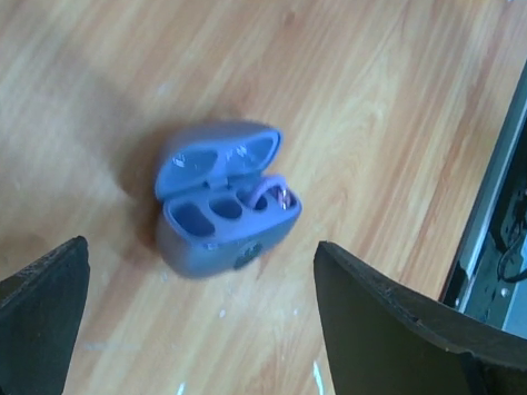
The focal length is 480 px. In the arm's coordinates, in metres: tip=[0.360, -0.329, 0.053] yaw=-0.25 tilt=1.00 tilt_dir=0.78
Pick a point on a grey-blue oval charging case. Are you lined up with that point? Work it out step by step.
Grey-blue oval charging case: at (218, 231)
Where the gripper would land if lowered vertically: (130, 232)
Error right in the image ≈ 0.018 m
Error up in the image ≈ 0.003 m
Image right, in the arm's axes = (cos(yaw), sin(yaw)) = (cos(-0.25), sin(-0.25)) = (0.969, -0.247)
Image up, in the arm's axes = (-sin(yaw), cos(yaw)) = (0.247, 0.969)
Move = error right * image right + error up * image up = 0.018 * (0.969, -0.247) + 0.003 * (0.247, 0.969) = (0.018, -0.002) m
New position = tip + move = (0.360, -0.329) + (0.018, -0.002) = (0.378, -0.331) m
Length of the move = sqrt(0.018^2 + (-0.002)^2) = 0.018 m
Lined up (within 0.02 m)? 0.018 < 0.02, so yes
